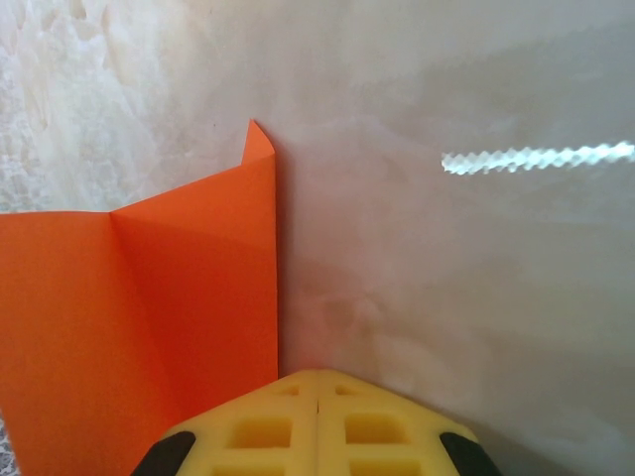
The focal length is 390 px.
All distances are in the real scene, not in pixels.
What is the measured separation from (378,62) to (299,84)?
0.02 metres

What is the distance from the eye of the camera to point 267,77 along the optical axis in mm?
79

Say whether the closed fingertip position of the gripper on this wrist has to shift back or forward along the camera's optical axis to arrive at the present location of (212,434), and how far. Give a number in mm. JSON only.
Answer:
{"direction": "back", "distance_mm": 30}

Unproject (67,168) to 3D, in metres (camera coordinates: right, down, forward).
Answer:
(-0.120, -0.036, 0.185)

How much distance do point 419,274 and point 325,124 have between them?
0.104ft

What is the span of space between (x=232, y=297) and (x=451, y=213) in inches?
2.51

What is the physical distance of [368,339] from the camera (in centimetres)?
7.8

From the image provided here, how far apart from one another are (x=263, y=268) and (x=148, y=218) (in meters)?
0.04

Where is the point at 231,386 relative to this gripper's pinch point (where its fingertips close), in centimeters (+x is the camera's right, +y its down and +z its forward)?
(-2.6, 0.7, 2.1)

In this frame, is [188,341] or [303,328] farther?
[188,341]

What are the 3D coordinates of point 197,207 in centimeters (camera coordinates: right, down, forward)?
(-3.1, -0.9, 10.0)

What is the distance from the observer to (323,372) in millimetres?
88

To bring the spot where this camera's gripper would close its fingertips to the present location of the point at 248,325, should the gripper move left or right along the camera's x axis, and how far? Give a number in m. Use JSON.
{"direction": "left", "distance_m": 0.019}

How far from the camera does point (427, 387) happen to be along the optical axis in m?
0.07

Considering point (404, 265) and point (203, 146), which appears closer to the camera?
point (404, 265)

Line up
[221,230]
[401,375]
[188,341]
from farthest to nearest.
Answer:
1. [188,341]
2. [221,230]
3. [401,375]

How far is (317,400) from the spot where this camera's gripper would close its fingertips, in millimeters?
20

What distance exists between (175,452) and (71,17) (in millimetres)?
151

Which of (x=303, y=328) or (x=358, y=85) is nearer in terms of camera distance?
(x=358, y=85)

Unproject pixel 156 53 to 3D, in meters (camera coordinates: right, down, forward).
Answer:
(-0.044, -0.051, 0.105)

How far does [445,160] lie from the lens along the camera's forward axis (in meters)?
0.06

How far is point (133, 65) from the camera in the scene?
115 mm

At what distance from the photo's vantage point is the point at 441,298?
0.07 metres

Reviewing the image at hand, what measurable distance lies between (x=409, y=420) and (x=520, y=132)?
4.9 cm

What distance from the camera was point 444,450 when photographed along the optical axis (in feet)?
0.19

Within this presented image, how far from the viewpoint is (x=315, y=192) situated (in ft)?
0.26

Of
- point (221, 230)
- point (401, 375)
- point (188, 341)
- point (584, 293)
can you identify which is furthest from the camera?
point (188, 341)
